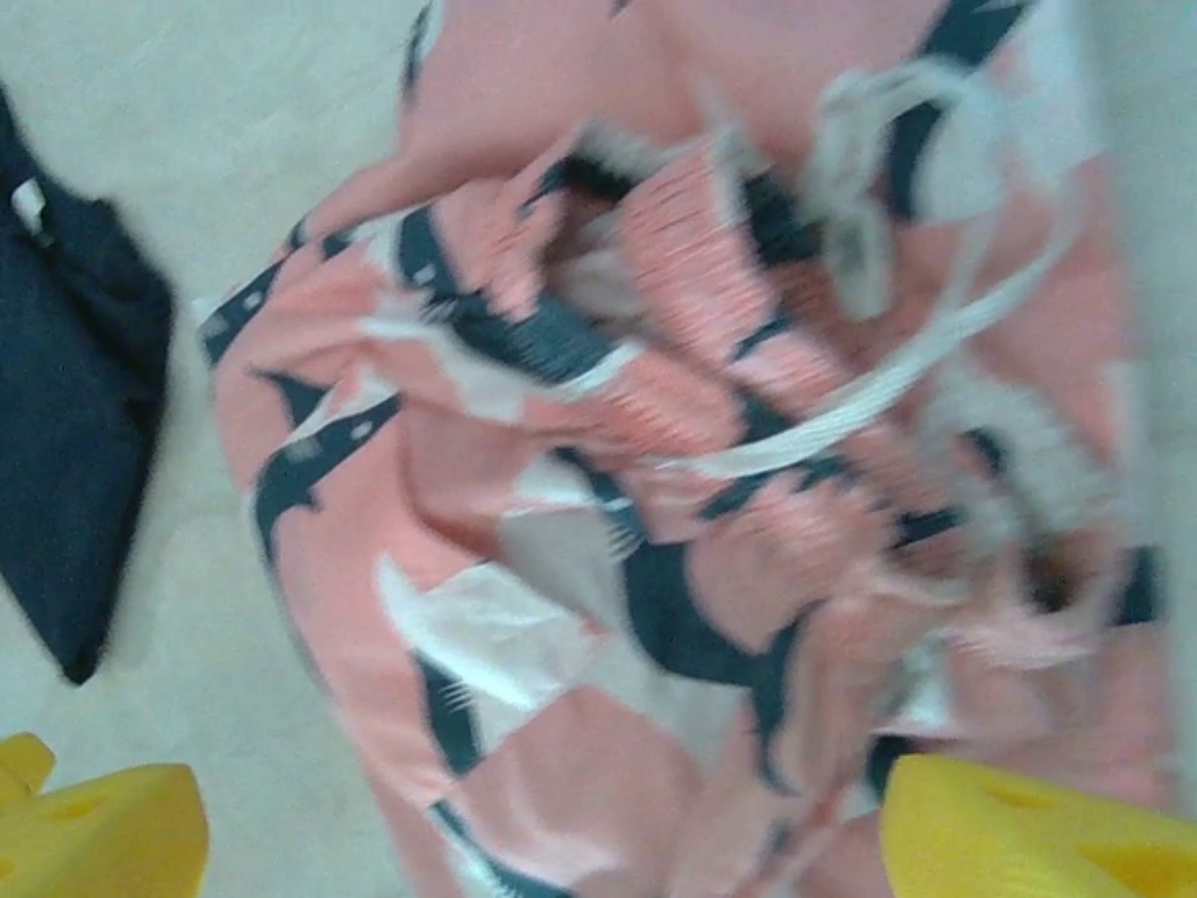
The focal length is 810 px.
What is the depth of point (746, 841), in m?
0.19
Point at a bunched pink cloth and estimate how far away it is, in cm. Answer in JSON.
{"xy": [702, 519], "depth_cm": 19.7}
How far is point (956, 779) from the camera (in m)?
0.08
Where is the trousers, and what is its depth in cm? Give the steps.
Position in the image: (31, 372)
Opposite edges: (27, 144), (39, 639)
Apparent size = √((39 − 27)² + (639 − 144)²) = 495 px
True size ≈ 27.3 cm
Depth = focal length × true size ÷ apparent size = 810 × 27.3 ÷ 495 = 44.7 cm
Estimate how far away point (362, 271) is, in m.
0.22
